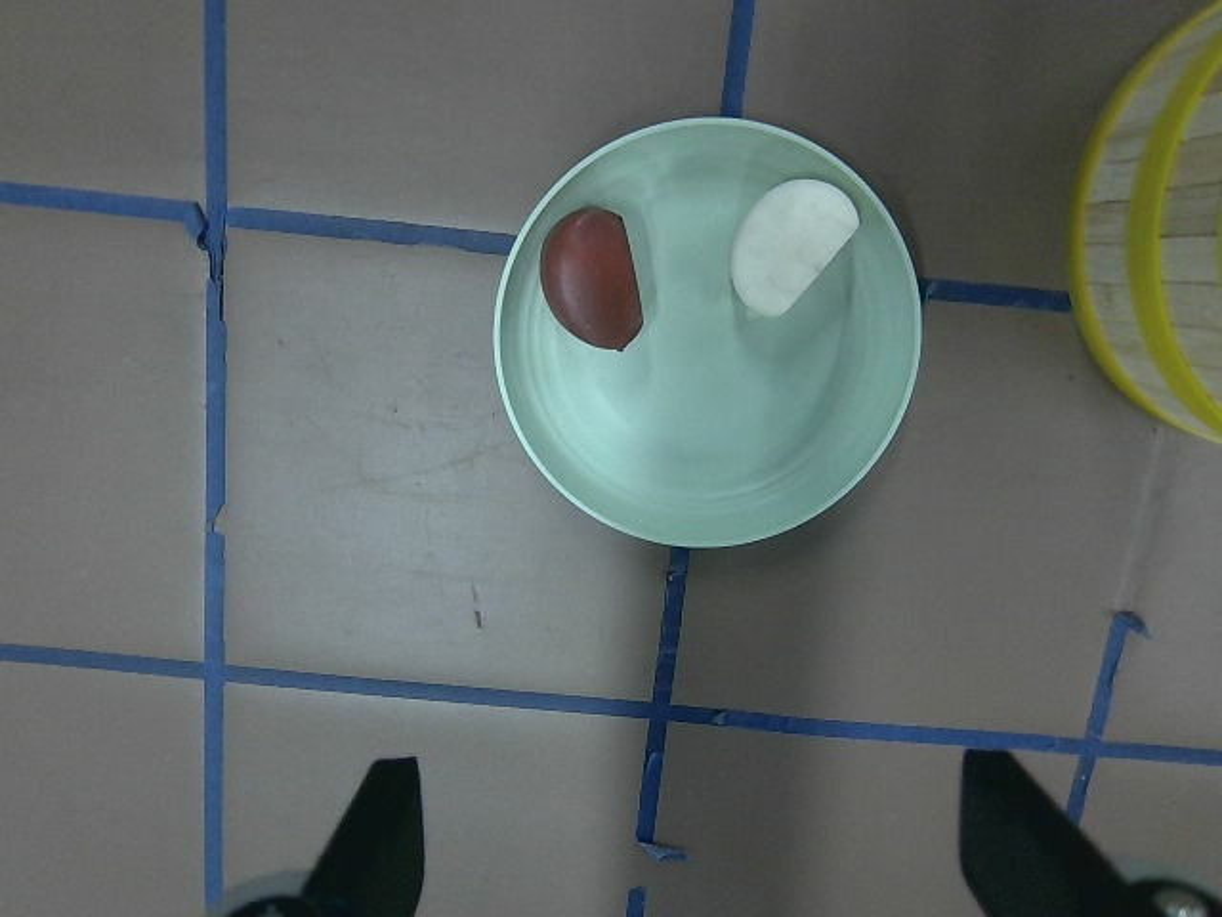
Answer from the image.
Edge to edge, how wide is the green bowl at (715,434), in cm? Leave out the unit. 19.9
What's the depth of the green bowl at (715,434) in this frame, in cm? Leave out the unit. 44.6
